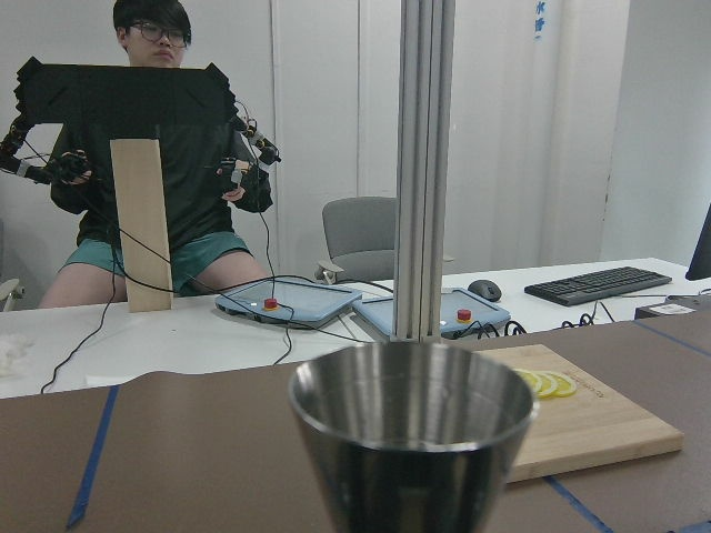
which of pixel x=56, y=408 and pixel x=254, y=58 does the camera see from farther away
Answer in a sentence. Of pixel x=56, y=408 and pixel x=254, y=58, the more remote from the camera is pixel x=254, y=58.
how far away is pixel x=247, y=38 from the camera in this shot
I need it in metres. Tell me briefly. The distance from the camera to pixel x=247, y=38 is 2.35 m.
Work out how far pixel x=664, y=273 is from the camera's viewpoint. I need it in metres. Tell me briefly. The distance from the camera to pixel x=664, y=273 is 1.56 m.
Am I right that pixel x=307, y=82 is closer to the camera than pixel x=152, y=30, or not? No
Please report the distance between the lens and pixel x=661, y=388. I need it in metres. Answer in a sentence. As far as I can tell, pixel x=661, y=388 is 0.64 m from the camera.
